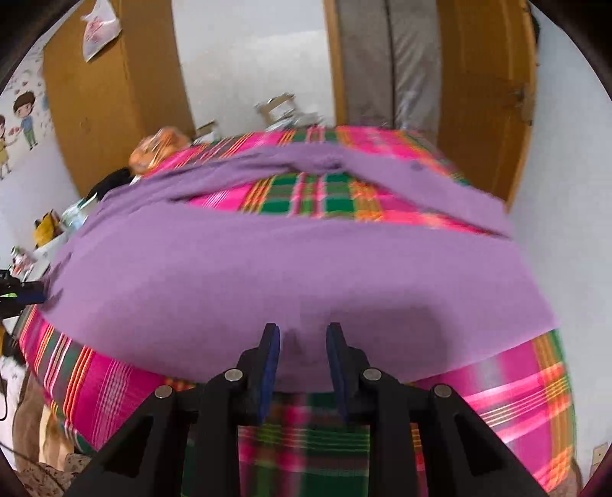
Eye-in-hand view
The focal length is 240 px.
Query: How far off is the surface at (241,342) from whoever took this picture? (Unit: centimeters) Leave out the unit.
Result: 15.1
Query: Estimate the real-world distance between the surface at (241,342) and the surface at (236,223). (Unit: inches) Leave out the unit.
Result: 5.4
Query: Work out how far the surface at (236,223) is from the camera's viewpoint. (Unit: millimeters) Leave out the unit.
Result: 241
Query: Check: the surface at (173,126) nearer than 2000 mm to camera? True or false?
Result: True.
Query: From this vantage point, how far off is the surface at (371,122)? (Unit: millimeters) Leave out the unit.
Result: 1463
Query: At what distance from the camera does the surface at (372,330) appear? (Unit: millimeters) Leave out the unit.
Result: 145
